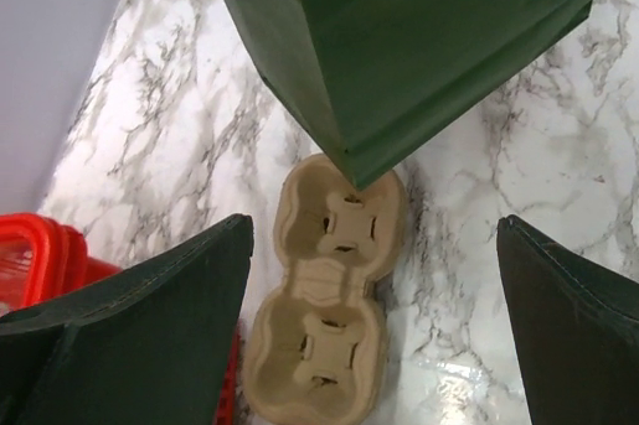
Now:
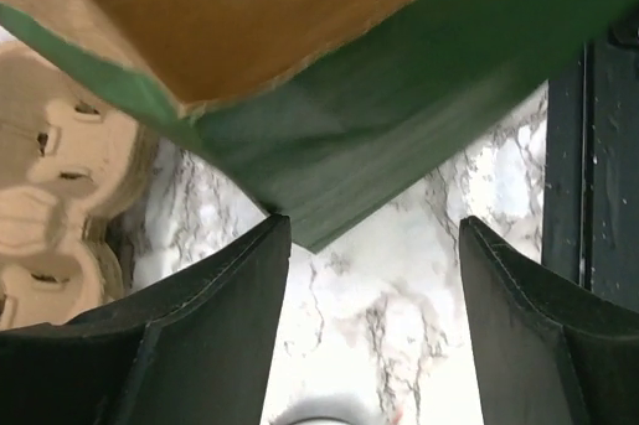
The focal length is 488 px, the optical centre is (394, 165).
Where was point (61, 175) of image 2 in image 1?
[337, 248]
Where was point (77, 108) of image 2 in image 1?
[346, 198]
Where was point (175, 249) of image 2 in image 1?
[416, 306]
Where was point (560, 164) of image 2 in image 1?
out of view
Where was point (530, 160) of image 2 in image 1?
out of view
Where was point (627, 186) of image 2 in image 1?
out of view
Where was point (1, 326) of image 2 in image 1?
[305, 356]
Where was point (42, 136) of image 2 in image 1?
[325, 219]
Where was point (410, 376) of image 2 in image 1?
out of view
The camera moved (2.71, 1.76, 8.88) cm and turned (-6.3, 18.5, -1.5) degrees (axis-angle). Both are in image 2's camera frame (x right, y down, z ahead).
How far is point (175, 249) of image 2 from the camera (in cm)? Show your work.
Same point in image 1: (416, 306)
Lens distortion: small
Without the rotation = (416, 306) rotated by (6.3, -18.5, 1.5) degrees = (253, 252)
Parallax in x = 253 - 175 = 78 px
Pixels from centre = 253 - 394 = -141 px
Depth = (focal length * move right - pixels from centre * move ahead) / parallax = (488 * 2.71 - (-141) * 8.88) / 78 = (1322.48 - (-1252.08)) / 78 = 2574.56 / 78 = 33.0 cm
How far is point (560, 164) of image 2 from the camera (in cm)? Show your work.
Same point in image 1: out of view, so can't triangulate
Depth by eye ~ 36.5 cm
